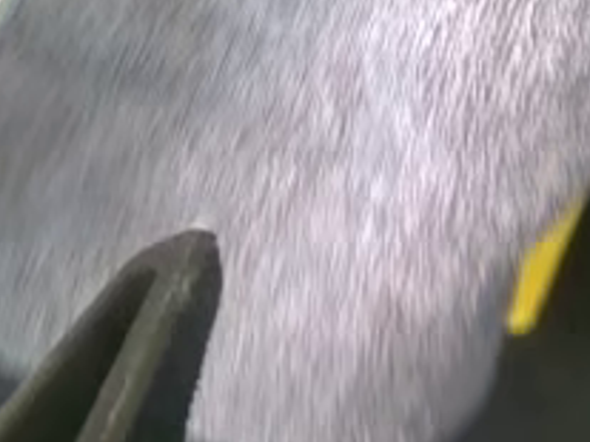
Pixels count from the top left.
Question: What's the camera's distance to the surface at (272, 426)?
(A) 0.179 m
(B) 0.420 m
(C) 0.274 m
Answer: (A)

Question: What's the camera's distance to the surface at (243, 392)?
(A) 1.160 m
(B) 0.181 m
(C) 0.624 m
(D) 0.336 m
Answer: (B)

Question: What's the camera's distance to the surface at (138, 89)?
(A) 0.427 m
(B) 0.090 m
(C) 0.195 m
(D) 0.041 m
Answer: (C)

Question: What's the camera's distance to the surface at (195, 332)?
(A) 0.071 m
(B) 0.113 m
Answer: (B)

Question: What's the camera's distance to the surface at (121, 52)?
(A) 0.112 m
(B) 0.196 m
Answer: (B)

